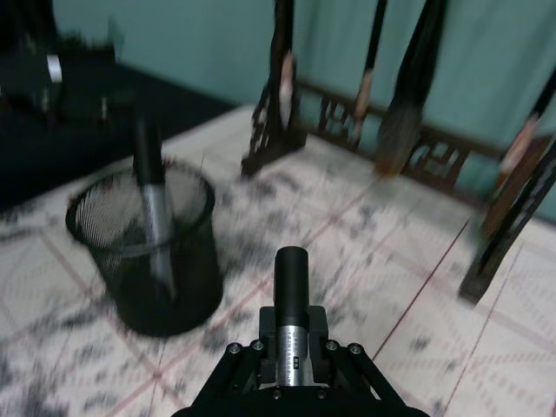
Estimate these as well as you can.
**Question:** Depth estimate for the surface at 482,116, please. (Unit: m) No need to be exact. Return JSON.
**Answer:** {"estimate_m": 0.34}

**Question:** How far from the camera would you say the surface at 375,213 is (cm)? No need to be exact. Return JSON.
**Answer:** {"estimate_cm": 28}

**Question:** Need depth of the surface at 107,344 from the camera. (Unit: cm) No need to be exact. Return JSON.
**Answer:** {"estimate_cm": 21}

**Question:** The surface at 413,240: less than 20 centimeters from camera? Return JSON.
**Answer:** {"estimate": false}

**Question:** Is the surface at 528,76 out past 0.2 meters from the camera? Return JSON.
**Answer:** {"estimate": true}

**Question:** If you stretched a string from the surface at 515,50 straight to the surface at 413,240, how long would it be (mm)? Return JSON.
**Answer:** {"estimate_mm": 207}

